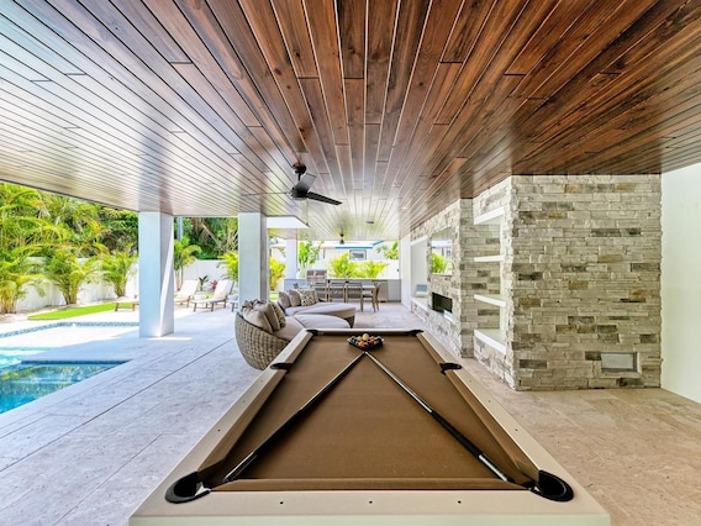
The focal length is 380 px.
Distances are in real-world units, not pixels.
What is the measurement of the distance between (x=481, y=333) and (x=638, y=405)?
2017mm

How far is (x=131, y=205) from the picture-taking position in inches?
270

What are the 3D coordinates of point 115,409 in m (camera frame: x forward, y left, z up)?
(3.81, 2.31, -1.44)

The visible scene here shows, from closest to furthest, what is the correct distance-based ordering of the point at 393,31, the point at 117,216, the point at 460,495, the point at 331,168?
the point at 460,495, the point at 393,31, the point at 331,168, the point at 117,216

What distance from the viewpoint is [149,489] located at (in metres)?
2.51

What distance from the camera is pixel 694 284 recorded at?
12.8 ft

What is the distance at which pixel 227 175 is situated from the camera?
455 centimetres

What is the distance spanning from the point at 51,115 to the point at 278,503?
10.2 feet

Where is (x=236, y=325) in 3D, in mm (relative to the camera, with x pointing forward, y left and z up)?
(4951, 1468, -803)

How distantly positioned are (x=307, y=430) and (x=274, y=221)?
8.33 m

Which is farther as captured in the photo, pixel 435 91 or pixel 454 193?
pixel 454 193

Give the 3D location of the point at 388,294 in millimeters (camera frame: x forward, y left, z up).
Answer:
(14055, -1413, -1164)

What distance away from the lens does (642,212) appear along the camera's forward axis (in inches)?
170

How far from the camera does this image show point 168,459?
2838 millimetres

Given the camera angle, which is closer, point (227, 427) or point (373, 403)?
point (227, 427)

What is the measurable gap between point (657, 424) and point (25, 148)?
622 centimetres

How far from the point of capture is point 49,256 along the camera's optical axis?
1123cm

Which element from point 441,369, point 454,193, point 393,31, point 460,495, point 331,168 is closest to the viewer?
point 460,495

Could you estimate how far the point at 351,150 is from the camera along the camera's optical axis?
3478mm

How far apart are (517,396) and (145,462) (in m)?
3.60

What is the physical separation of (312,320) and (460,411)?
478 cm

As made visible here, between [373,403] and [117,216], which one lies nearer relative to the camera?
[373,403]

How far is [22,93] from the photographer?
2439 millimetres
